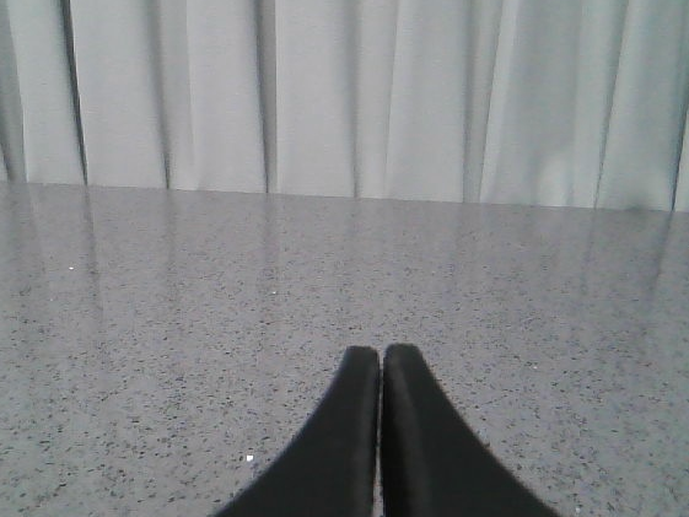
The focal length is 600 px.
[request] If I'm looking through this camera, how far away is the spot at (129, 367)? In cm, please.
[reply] 37.9 centimetres
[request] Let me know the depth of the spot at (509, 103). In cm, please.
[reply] 71.5 centimetres
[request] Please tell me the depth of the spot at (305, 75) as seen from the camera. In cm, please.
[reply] 73.0 centimetres
